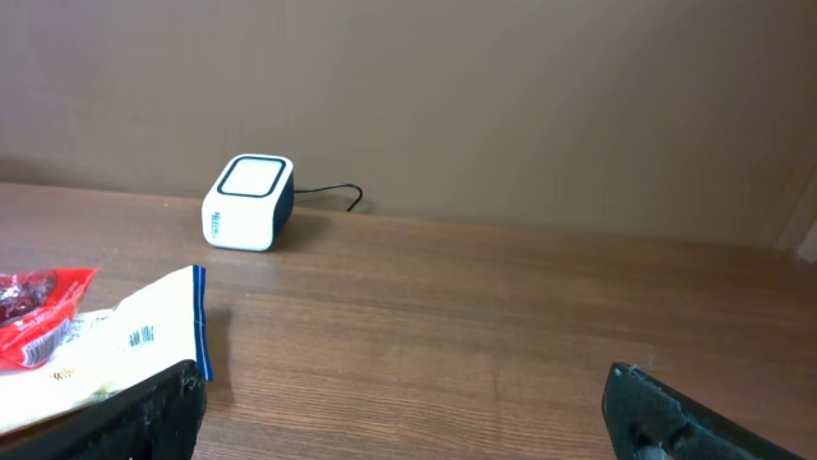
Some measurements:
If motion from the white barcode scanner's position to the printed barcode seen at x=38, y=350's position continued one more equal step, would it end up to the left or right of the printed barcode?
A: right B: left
B
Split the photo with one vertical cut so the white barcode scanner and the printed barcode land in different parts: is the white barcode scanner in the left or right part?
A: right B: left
A
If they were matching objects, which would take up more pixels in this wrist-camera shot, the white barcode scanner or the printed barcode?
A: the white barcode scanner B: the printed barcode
B
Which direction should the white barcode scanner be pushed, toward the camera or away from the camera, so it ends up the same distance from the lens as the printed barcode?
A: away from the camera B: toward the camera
B
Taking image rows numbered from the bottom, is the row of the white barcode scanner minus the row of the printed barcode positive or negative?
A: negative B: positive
B
